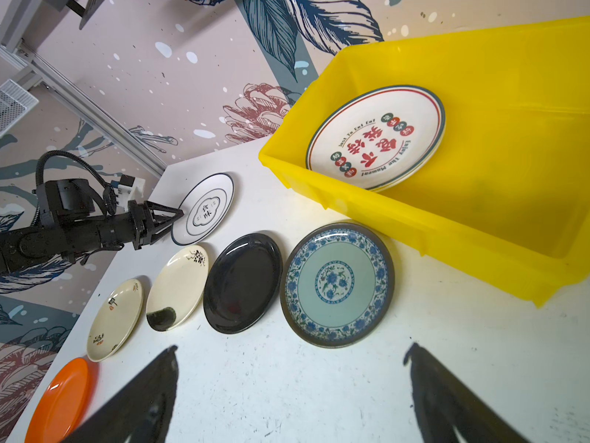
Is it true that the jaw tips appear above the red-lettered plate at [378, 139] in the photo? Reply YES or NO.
NO.
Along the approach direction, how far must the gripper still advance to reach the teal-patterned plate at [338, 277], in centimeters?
Roughly 19.3cm ahead of the tips.
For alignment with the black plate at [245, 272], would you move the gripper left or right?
The black plate at [245, 272]? left.
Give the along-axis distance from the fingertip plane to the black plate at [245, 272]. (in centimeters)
26.4cm or so.
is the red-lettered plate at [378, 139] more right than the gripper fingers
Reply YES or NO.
YES
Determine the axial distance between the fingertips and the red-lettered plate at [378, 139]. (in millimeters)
Roughly 321mm.
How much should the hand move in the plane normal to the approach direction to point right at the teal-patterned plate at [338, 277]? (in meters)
Move 0.060m right and 0.123m down.
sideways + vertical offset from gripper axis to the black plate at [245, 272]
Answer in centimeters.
Go 7.7cm left and 17.1cm down.
